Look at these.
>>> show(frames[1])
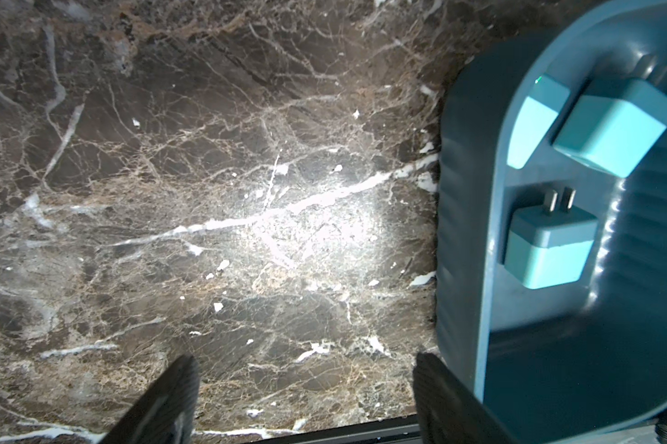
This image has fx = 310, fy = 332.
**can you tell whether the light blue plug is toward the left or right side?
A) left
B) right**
B

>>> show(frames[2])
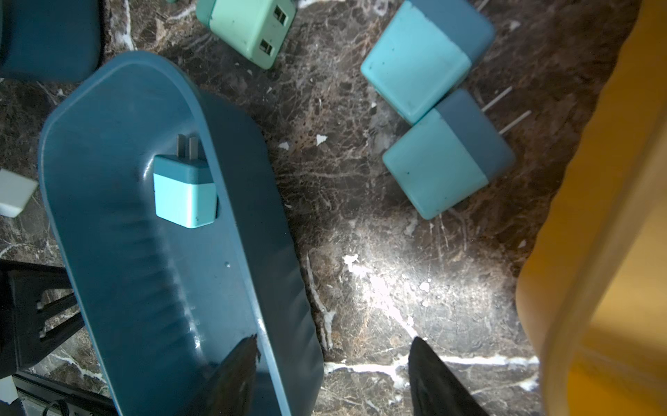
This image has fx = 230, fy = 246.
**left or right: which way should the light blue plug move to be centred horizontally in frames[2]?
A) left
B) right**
B

